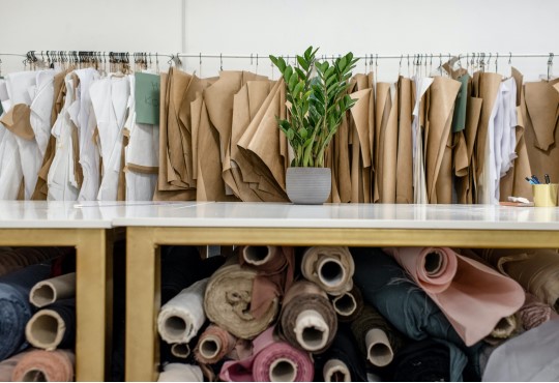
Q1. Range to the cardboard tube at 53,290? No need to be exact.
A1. 1.7 m

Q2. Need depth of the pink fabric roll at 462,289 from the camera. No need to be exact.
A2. 1.8 m

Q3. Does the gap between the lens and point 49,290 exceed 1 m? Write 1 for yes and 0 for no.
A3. 1

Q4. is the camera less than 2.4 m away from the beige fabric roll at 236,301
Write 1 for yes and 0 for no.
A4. 1

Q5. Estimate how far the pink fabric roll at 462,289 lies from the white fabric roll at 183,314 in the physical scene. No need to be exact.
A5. 0.8 m

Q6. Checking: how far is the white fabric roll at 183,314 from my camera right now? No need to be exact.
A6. 1.7 m

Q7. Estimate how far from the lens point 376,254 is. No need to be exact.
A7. 2.0 m

